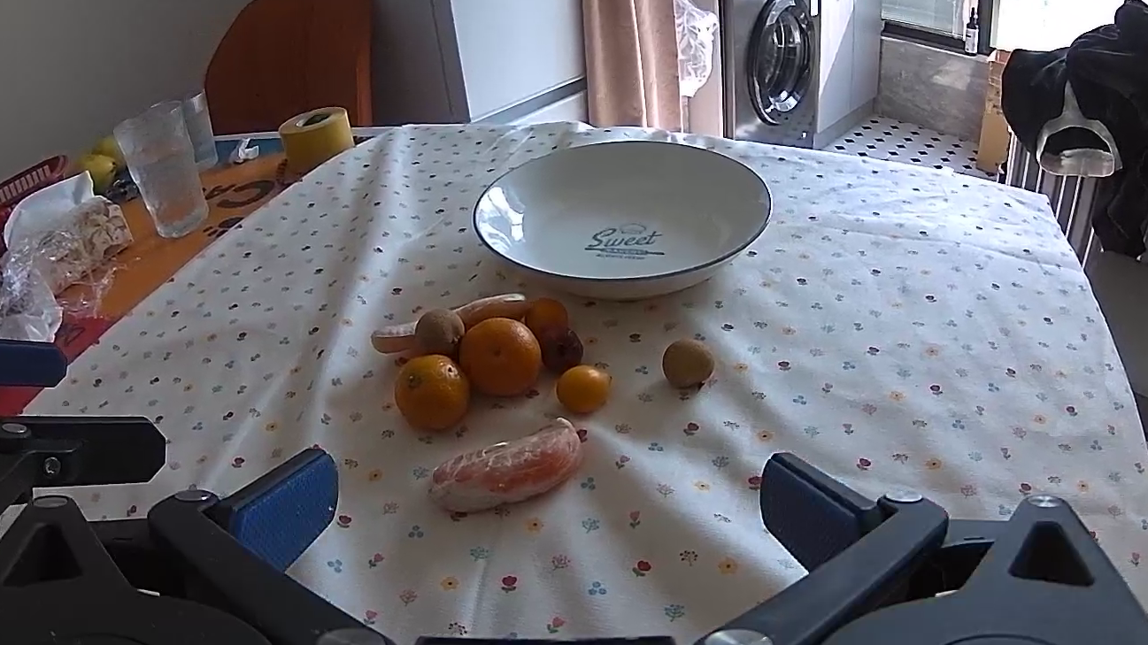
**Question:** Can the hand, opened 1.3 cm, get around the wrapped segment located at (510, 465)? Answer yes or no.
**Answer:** No.

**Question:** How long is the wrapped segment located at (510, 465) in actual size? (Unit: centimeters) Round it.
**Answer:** 7 cm.

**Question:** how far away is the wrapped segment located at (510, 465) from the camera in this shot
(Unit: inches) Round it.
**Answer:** 11 in.

